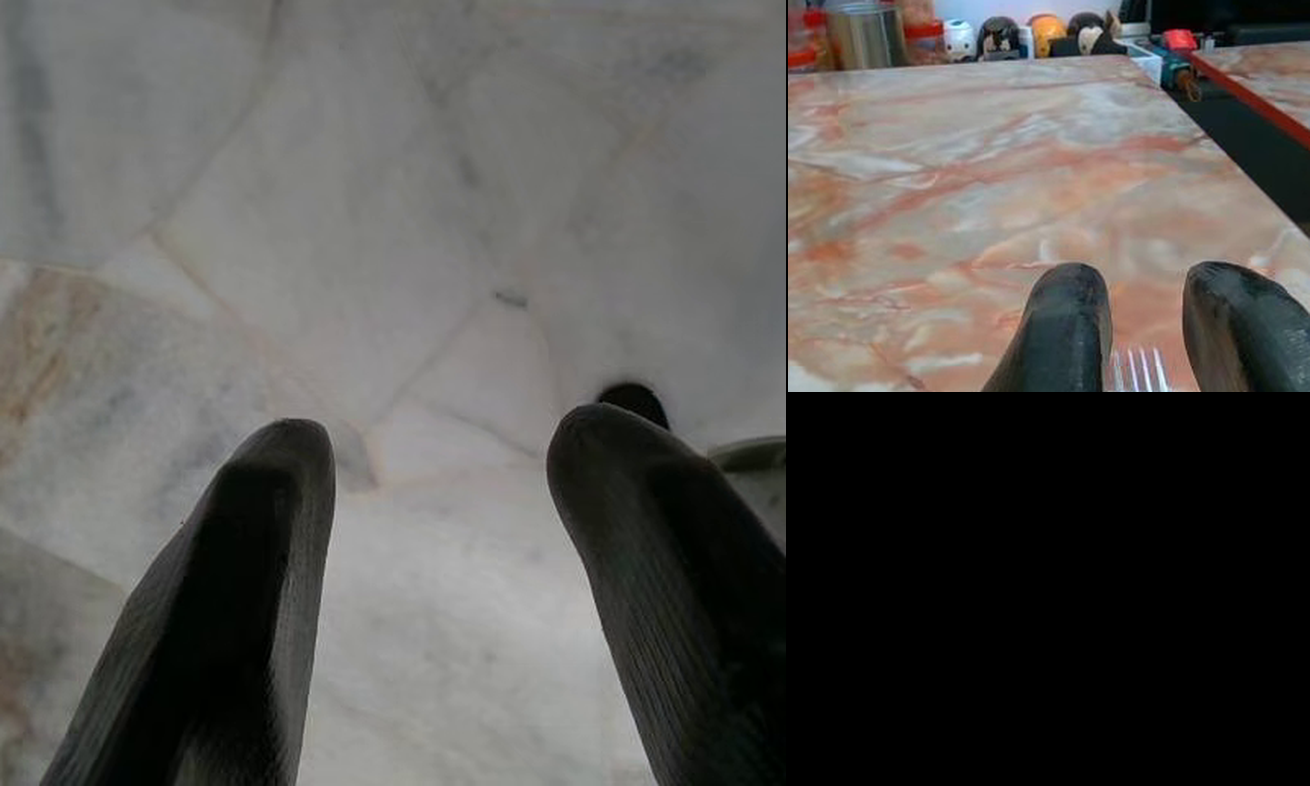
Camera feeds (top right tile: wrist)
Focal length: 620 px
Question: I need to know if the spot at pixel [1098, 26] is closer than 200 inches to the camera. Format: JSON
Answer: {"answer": true}

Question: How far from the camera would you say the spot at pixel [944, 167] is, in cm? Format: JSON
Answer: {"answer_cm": 55.2}

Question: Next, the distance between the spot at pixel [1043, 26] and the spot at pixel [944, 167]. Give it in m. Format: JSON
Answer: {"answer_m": 1.088}

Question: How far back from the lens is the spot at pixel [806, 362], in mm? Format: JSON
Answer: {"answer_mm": 318}

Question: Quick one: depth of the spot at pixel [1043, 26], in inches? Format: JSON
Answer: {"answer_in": 61.5}

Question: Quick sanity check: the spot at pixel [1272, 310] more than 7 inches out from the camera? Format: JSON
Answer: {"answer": false}

